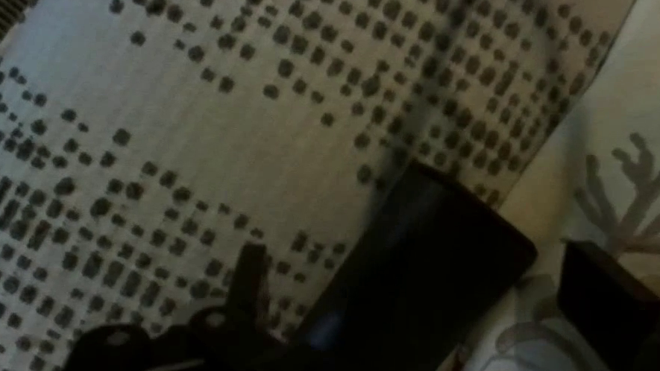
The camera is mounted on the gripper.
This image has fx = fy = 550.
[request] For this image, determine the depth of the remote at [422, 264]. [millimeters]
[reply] 170 millimeters.
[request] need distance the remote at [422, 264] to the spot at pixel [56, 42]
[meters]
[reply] 0.142 meters.
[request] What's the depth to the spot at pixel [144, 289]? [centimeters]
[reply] 17.4 centimeters.
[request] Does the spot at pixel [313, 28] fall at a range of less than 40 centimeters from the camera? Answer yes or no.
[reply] Yes.
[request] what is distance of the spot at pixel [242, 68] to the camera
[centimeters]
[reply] 17.6 centimeters.
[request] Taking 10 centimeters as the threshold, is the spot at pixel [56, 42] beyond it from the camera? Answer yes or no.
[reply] Yes.
